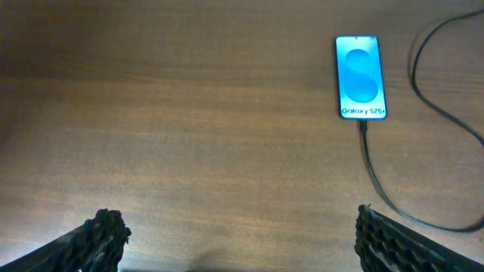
Question: Teleop here, how wide is the phone at [361, 99] so I can set the jaws (mm)? Digits only.
Answer: 75

